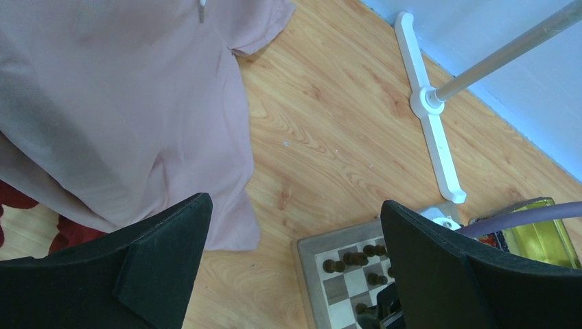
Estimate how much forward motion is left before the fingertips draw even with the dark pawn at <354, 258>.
68 millimeters ahead.

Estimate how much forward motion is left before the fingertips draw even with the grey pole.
271 millimeters ahead.

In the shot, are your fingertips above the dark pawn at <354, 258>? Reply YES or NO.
YES.

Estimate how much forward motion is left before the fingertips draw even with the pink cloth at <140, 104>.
102 millimeters ahead.

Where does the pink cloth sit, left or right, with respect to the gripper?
I'm going with left.

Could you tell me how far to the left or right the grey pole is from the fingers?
It comes to 304 millimeters to the right.

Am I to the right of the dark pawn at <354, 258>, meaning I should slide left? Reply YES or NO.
NO

